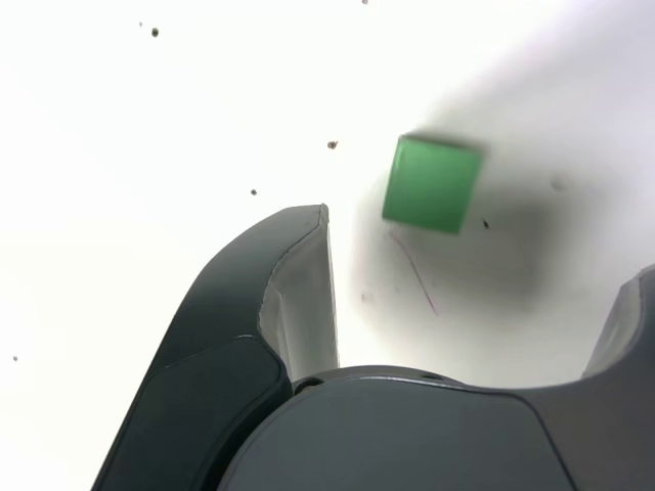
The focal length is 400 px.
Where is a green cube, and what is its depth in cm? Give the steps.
Pixel: (433, 176)
Edge pixels: (422, 226), (441, 143)
Size in the image = sqrt((441 - 422)^2 + (226 - 143)^2) = 85 px
True size ≈ 4.0 cm
Depth = focal length * true size / size in the image = 400 * 4.0 / 85 = 18.8 cm
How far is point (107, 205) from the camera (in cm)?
26.7
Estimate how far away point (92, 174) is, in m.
0.262
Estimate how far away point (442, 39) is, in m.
0.203
